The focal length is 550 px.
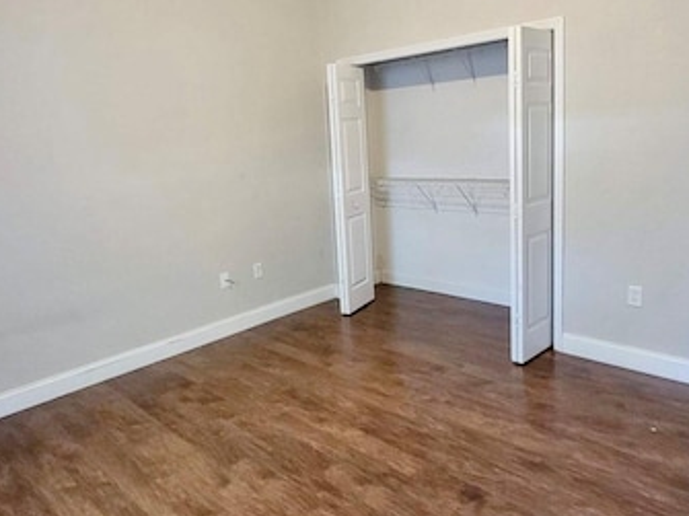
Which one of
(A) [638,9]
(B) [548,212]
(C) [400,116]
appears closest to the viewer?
(A) [638,9]

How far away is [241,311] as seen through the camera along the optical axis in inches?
171

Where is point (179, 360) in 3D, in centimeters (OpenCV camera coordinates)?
(-112, 68, 385)

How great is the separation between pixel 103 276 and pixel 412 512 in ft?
7.77

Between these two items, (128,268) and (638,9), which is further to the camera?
(128,268)

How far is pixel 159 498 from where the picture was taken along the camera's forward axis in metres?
2.44

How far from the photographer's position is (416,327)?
419 cm

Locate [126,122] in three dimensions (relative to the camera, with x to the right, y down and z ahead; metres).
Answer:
(-1.41, -0.90, 3.47)

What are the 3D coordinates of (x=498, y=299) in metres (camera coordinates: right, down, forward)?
(1.28, 0.31, 4.59)

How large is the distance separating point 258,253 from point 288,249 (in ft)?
1.05

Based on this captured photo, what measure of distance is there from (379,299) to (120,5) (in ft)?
10.1

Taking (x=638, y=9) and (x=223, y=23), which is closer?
(x=638, y=9)

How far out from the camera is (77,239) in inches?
132

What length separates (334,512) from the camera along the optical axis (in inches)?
89.7

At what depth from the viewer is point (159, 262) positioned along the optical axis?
149 inches

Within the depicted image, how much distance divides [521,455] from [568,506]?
350 mm

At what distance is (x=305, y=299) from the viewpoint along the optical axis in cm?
480

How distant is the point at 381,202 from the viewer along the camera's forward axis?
17.3ft

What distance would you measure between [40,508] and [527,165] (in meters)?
2.93

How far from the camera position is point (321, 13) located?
450 cm

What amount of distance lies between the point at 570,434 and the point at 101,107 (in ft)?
10.5

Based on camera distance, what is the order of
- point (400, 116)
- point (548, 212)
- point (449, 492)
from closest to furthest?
point (449, 492) → point (548, 212) → point (400, 116)

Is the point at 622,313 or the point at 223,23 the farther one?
the point at 223,23
